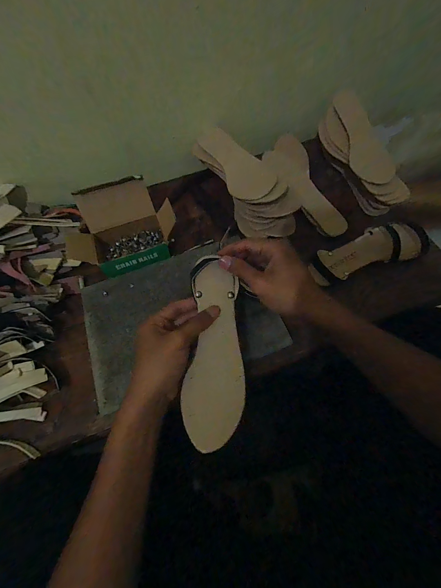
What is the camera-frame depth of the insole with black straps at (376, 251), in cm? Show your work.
Edge pixels: (309, 270), (425, 233)
Physical size across the view ≈ 20.9 cm
Size in the image = √((425 − 309)² + (270 − 233)²) = 122 px
Focal length ≈ 260 px
Depth = focal length × physical size ÷ size in the image = 260 × 20.9 ÷ 122 = 44.5 cm
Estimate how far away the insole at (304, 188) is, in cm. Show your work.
Edge pixels: (275, 141), (344, 232)
Physical size across the view ≈ 23.2 cm
Size in the image = √((344 − 275)² + (232 − 141)²) = 114 px
Depth = focal length × physical size ÷ size in the image = 260 × 23.2 ÷ 114 = 52.9 cm
